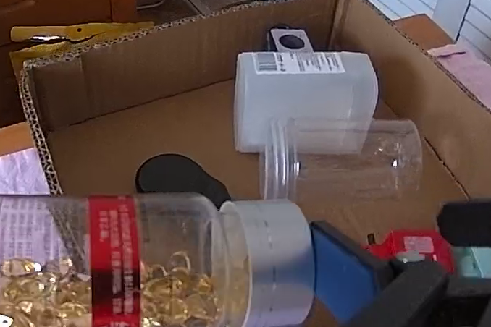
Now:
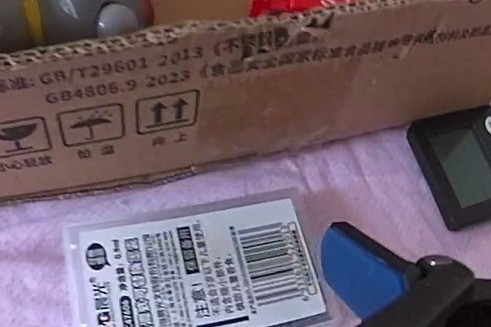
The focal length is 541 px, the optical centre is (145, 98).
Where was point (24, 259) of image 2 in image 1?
out of view
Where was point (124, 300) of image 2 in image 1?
out of view
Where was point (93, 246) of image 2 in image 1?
out of view
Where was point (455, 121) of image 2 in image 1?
out of view
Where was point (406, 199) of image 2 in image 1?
out of view
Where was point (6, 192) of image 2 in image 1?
out of view
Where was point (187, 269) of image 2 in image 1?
out of view
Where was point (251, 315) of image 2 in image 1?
out of view
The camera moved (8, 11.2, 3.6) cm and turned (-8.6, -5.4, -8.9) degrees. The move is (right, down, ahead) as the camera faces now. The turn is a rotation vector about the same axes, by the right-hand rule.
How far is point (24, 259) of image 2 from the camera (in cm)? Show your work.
Same point in image 1: out of view, so can't triangulate
Depth ≈ 18.5 cm
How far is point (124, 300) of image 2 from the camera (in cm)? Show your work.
Same point in image 1: out of view, so can't triangulate
Depth ≈ 17.6 cm
